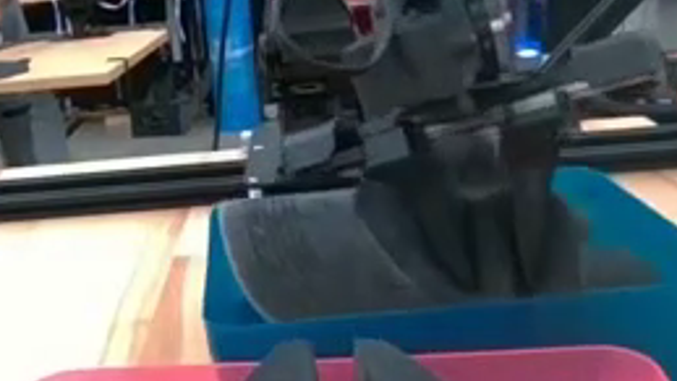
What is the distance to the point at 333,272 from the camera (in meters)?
0.428

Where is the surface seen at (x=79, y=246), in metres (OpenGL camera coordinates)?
(-0.227, -0.049, -0.721)

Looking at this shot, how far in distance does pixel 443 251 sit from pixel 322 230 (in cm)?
6.2

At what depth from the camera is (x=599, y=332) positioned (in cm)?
42.3

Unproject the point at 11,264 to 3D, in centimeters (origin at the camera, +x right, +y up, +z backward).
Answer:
(-27.6, -6.3, -68.8)

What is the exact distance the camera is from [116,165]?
884mm

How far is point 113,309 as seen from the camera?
0.595 m

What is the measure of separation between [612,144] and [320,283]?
508 millimetres

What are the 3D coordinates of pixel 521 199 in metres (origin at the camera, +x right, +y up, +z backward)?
(0.089, -0.005, -0.427)

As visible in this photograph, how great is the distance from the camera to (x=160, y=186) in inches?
32.39

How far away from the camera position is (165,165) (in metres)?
0.871

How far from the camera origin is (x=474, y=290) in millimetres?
428

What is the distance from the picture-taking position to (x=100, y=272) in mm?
661

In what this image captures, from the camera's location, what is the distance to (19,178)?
2.842 ft
